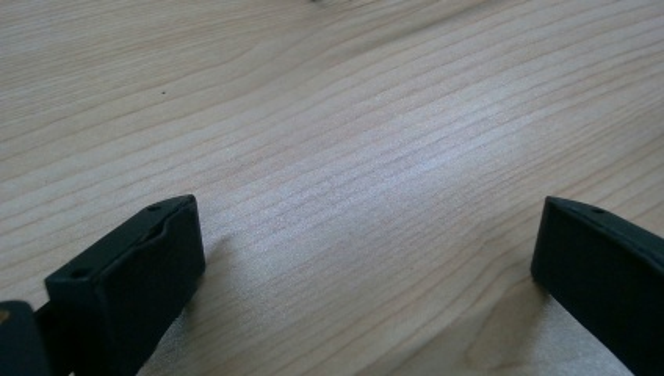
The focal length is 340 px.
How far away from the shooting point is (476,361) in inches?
3.47

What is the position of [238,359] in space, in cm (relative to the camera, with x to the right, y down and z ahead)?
(-2.4, 4.5, 8.8)

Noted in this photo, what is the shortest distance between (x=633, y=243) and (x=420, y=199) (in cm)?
5.4

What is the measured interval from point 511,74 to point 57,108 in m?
0.17

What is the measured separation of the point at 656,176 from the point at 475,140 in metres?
0.06

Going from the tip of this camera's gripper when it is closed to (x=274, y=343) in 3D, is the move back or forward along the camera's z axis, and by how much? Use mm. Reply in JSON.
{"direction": "back", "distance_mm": 23}

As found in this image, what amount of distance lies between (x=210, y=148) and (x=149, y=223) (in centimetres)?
5.0

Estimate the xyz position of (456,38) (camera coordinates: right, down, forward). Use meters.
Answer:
(0.052, -0.061, 0.139)

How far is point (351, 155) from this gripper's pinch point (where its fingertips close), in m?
0.02

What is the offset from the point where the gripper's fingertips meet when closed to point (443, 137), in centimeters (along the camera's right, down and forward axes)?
(2.9, -2.4, 0.5)

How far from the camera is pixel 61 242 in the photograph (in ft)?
0.33

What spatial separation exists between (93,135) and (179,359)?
0.08 m

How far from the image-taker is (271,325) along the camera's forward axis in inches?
3.60

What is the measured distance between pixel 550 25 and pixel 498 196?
89 mm

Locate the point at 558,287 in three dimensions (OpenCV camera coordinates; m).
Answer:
(0.053, 0.023, 0.078)

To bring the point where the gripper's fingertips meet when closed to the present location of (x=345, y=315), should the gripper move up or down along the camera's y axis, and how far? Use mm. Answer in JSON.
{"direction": "down", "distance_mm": 28}

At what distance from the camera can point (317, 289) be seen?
96mm

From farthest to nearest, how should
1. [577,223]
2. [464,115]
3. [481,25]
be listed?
[481,25], [464,115], [577,223]

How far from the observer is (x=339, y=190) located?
109mm

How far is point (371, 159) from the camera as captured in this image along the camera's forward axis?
0.11 m

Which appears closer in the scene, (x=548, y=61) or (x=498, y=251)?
(x=498, y=251)

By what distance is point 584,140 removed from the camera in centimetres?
11.8

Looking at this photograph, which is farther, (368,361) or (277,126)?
(277,126)

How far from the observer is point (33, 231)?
102 millimetres

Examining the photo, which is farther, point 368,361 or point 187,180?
point 187,180

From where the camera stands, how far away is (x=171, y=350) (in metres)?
0.09

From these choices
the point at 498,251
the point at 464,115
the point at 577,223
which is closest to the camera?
the point at 577,223
